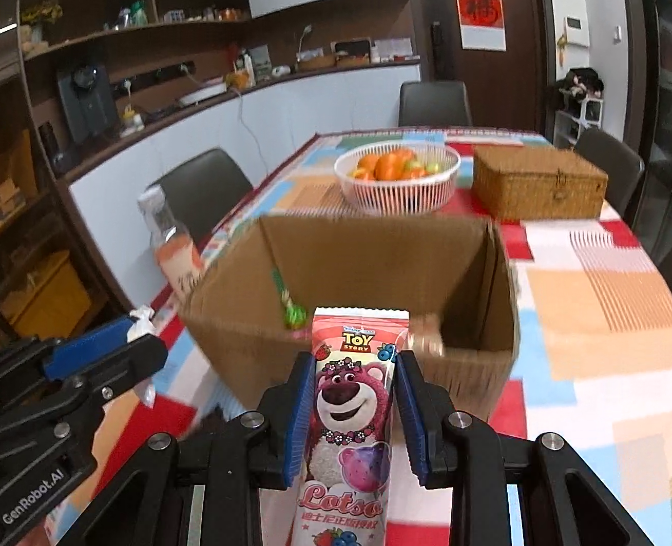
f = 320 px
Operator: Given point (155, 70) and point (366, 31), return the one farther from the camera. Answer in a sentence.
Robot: Of point (155, 70) and point (366, 31), the one with the larger depth is point (366, 31).
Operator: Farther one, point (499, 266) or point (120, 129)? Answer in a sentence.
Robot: Depth comparison of point (499, 266) and point (120, 129): the farther is point (120, 129).
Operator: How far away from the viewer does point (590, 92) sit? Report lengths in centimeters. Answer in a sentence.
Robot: Along the camera's viewing axis, point (590, 92) is 126.1 cm out.
